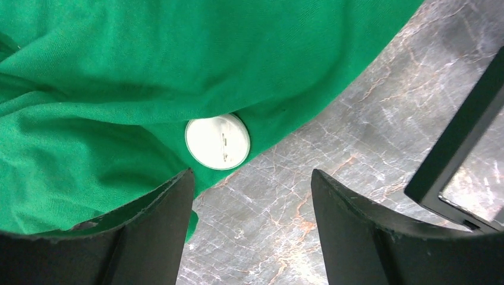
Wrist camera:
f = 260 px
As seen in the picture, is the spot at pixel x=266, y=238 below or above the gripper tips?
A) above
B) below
B
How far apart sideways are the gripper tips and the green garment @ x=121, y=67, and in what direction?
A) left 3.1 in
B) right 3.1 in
A
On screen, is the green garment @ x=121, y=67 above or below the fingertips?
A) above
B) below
A
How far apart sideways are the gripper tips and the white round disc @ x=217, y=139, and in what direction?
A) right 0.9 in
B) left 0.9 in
B
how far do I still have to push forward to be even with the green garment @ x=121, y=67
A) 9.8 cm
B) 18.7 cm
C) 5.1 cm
C
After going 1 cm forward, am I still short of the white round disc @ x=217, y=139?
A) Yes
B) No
A
